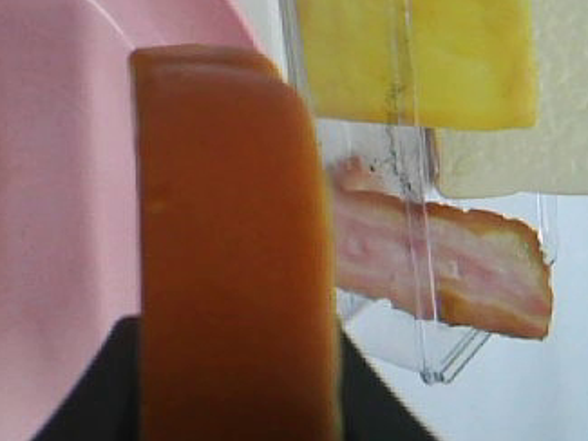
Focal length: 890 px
Verify: pixel (181,120) has smaller depth from the camera than pixel (480,394). Answer yes or no. yes
Pixel (170,37) nearer to the lens than pixel (527,217)? Answer yes or no. yes
Camera distance of pixel (341,40) (cm)? Tell me briefly. Estimated at 30.9 cm.
Work out how far pixel (406,199) is from the camera's viewpoint. (in cm) Tell me briefly. Looks like 31.5 cm.
Report the depth value at pixel (496,13). (in cm) Tell me briefly. Looks like 27.5 cm.
What's the as-the-crow-flies distance from pixel (406,199) to pixel (527,217) (cm)? Tell me briefly. approx 14.2 cm
